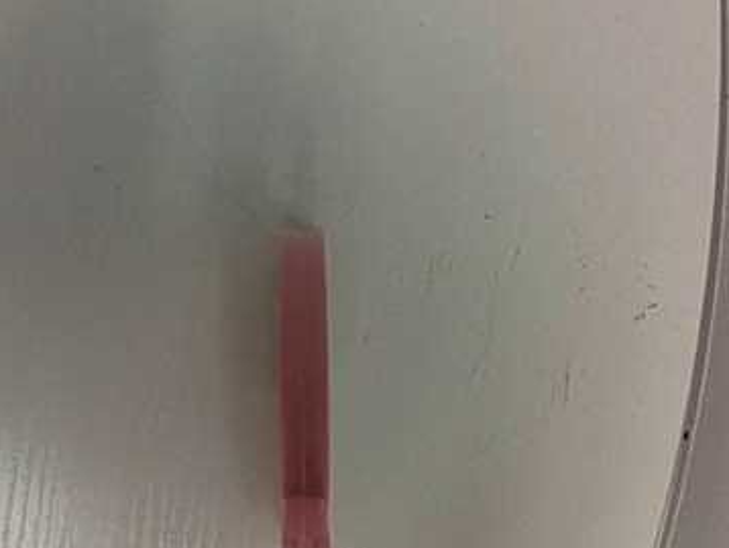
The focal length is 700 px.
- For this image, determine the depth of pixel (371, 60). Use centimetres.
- That's 25.2 centimetres.
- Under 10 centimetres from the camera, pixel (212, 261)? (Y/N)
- N
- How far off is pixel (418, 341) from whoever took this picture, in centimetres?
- Maybe 26.2 centimetres.
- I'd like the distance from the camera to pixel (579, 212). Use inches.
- That's 11.7 inches.
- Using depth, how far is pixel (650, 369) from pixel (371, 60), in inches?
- 7.8 inches
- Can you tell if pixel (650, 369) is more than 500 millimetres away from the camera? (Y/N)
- N
